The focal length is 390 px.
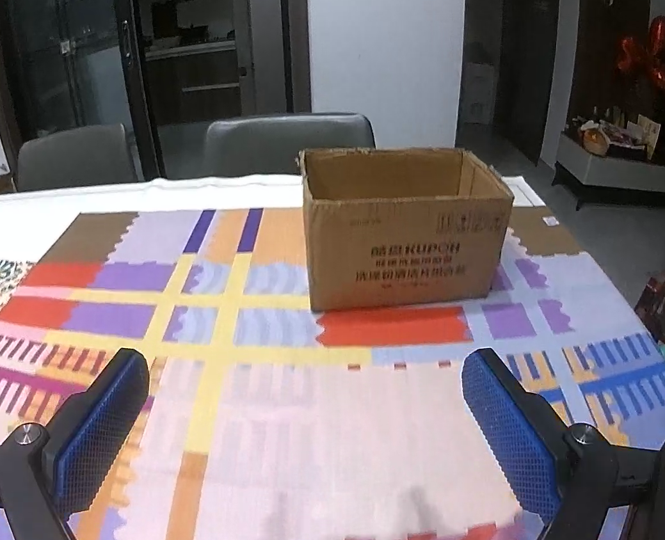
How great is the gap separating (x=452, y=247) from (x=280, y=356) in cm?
22.9

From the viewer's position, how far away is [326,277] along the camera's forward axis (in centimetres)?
44.6

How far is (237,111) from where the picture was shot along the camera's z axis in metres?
3.25

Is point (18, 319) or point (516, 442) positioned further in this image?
point (18, 319)

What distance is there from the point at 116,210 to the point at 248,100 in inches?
46.00

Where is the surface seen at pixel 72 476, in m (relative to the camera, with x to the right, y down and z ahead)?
(-0.052, 0.044, 0.060)

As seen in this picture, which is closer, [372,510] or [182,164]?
[372,510]

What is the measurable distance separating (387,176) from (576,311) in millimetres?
331

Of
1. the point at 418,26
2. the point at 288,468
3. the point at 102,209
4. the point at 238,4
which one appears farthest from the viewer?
the point at 238,4

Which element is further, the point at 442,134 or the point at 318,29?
the point at 442,134

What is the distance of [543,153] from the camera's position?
260.4 centimetres

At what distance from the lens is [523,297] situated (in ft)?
1.64

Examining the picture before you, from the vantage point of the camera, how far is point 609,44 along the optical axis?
70.86 inches

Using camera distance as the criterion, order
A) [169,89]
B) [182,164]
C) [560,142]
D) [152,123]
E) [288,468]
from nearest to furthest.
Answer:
[288,468] < [152,123] < [560,142] < [182,164] < [169,89]

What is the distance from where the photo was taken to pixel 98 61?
52.96 inches

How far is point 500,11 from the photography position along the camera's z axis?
9.389ft

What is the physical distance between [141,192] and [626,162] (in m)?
2.63

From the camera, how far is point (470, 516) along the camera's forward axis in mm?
280

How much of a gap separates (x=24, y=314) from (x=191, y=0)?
3.56 meters

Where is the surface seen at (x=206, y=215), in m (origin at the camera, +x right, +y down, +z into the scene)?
(-0.225, -0.097, 0.675)

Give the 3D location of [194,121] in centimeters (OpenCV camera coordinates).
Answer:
(-126.8, -136.6, 330.8)

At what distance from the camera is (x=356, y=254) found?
43.0cm

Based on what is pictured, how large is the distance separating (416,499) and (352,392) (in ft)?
0.43
